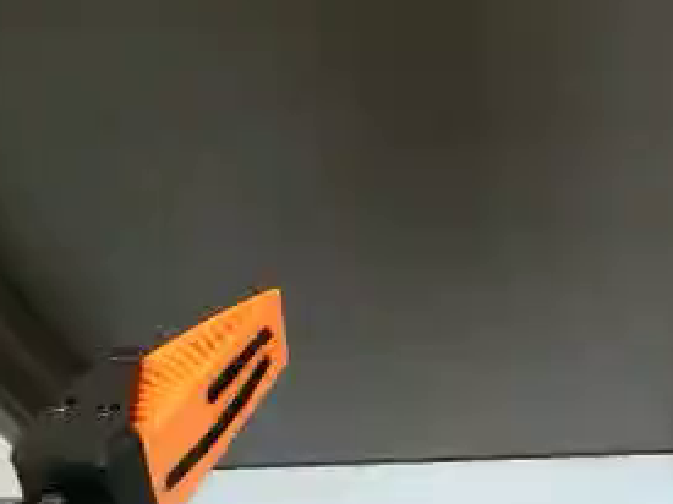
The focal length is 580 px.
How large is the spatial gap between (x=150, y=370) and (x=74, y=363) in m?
0.764

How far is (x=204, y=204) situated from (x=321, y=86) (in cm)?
19.3

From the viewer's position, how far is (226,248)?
68.0 cm

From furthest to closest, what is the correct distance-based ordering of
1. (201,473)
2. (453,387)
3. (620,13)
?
(453,387) → (620,13) → (201,473)

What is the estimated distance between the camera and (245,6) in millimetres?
465

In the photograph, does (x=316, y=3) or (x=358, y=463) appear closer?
(x=316, y=3)

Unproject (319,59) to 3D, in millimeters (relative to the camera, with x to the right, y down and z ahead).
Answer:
(-14, -159, 487)

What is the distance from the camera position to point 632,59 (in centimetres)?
43.1

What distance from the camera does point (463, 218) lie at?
59.7 cm

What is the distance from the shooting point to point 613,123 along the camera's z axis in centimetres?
48.1

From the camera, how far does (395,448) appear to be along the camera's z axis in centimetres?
99.0

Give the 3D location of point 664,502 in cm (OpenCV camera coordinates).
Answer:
(50.5, 39.7, 87.1)

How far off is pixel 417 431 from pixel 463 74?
63.6 cm

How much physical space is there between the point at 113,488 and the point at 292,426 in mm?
863

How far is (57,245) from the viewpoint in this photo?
71.4cm

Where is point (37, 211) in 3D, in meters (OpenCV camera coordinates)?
(-0.286, -0.046, 0.676)

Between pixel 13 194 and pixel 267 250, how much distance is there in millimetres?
240

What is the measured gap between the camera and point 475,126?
50.9 centimetres

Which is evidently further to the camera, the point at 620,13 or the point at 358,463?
the point at 358,463

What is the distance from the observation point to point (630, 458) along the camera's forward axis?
0.929 meters

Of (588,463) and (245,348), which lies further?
(588,463)

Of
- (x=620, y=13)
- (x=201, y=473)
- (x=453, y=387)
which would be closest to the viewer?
(x=201, y=473)

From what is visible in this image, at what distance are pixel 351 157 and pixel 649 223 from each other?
0.318 m
